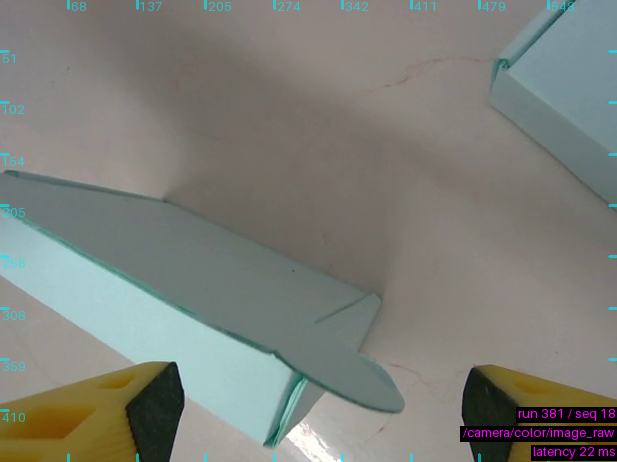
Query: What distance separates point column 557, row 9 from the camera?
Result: 172 millimeters
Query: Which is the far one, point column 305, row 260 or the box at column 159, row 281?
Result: Point column 305, row 260
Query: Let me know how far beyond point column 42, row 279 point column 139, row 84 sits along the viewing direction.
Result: 122 millimeters
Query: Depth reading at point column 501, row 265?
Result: 208 millimeters
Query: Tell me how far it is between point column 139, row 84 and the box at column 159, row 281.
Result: 219 millimeters
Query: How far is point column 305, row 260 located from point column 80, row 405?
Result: 174 millimeters
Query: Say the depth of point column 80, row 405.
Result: 71 millimeters
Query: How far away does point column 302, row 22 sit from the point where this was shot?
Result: 254 millimeters
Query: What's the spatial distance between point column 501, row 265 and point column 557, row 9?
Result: 115 millimeters
